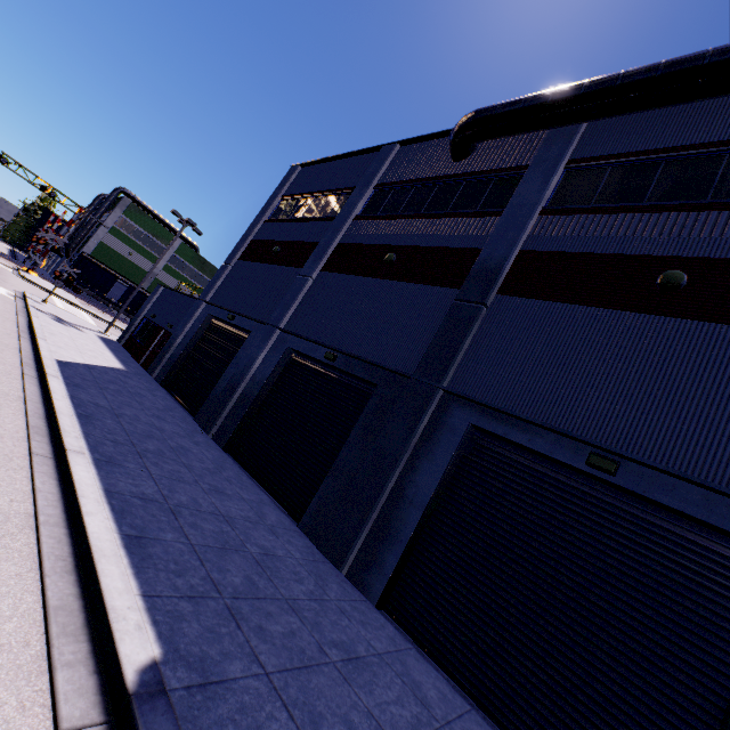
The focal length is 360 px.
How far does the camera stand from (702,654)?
5.25 m

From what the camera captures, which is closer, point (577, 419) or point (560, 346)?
point (577, 419)

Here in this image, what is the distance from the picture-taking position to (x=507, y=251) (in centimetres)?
998

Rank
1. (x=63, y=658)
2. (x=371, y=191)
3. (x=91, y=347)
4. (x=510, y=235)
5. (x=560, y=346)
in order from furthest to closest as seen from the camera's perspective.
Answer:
(x=91, y=347) > (x=371, y=191) > (x=510, y=235) > (x=560, y=346) > (x=63, y=658)

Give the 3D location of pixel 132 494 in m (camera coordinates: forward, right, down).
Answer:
(6.39, -4.06, 2.27)

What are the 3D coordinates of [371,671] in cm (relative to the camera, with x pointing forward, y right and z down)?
(537, 9, 450)

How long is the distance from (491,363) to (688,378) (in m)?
3.61

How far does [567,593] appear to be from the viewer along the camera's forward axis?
6.37 m

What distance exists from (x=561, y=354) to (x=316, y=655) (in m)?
7.22

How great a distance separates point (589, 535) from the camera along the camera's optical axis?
658 cm

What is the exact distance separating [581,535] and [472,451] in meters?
2.57

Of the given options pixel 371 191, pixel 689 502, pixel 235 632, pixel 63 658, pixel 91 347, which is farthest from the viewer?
pixel 91 347

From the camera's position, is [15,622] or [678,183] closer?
[15,622]

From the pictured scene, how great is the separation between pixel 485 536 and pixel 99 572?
654cm

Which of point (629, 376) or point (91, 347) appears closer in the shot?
point (629, 376)

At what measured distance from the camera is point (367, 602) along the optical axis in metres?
7.57

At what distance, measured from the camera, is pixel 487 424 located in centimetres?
823

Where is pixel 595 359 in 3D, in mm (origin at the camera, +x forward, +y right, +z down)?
(7598, 4808, -107)

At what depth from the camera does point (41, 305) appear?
71.6ft

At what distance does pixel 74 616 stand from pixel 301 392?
922 cm

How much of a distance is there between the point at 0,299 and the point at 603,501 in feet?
84.1

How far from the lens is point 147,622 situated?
155 inches

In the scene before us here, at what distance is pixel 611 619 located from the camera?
5.91 metres
